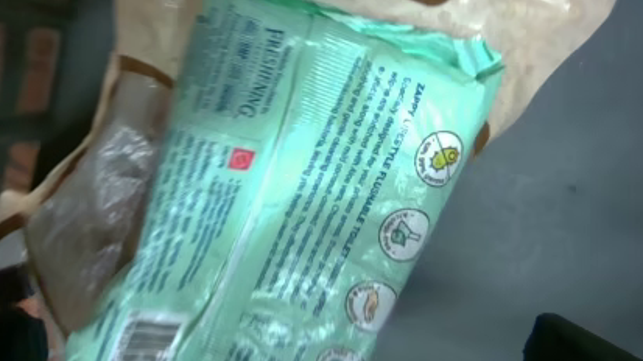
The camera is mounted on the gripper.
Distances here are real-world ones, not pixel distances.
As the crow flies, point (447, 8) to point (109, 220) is eleven centimetres.
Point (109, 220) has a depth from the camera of fourteen centimetres.
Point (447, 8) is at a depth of fourteen centimetres.
